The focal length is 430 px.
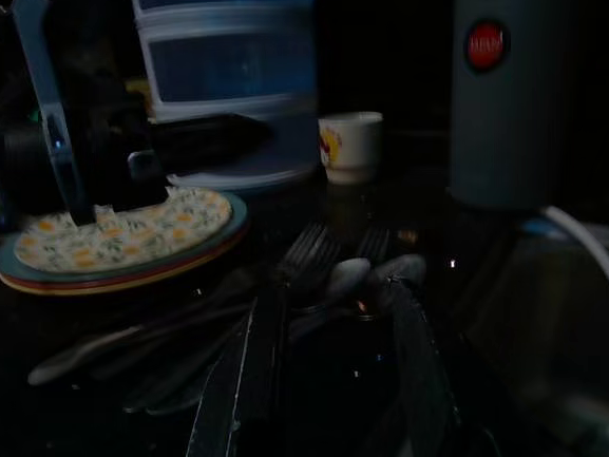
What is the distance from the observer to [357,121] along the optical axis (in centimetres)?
54.2

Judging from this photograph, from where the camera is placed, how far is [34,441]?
0.626ft

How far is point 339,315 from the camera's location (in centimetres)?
28.1

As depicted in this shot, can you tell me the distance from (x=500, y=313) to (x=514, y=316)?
0.111 feet

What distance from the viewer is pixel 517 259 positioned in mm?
411

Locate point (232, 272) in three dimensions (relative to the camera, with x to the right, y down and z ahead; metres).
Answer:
(-0.056, 0.034, 0.332)

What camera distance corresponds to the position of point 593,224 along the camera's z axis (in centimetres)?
42.3

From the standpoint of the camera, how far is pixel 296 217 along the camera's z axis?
0.467m

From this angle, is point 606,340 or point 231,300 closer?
point 231,300

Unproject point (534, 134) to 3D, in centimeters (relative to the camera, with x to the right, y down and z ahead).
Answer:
(21.9, -9.0, 40.8)

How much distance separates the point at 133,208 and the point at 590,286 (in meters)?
0.403

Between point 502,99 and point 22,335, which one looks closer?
point 22,335

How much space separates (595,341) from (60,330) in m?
0.458

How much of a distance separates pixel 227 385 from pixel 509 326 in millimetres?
380

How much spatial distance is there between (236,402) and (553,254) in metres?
0.430

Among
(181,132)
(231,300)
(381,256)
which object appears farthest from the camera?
(381,256)

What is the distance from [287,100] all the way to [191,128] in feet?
1.077

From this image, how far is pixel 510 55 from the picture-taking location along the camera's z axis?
385 millimetres

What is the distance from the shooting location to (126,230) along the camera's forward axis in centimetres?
38.5

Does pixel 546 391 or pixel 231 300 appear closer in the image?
pixel 231 300

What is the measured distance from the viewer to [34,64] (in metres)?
0.203

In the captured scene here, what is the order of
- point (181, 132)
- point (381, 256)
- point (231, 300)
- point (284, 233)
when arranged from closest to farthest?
point (181, 132)
point (231, 300)
point (381, 256)
point (284, 233)

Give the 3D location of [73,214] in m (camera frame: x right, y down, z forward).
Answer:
(-0.121, -0.007, 0.224)
